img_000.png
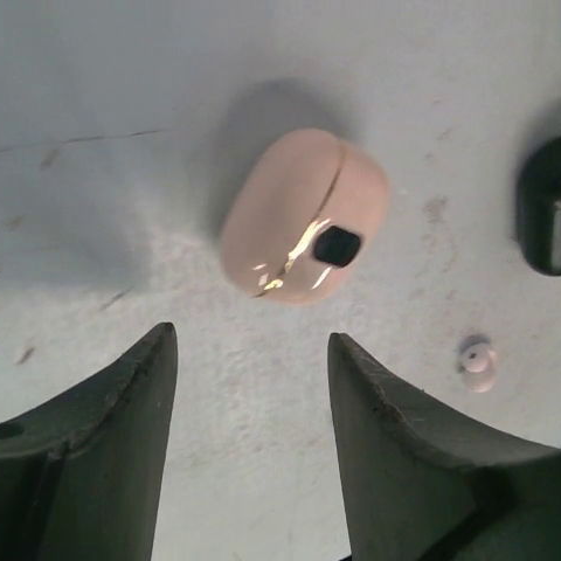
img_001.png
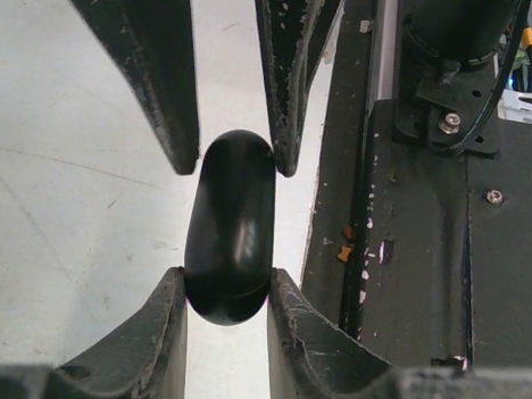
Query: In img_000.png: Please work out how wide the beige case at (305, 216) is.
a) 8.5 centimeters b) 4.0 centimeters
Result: b) 4.0 centimeters
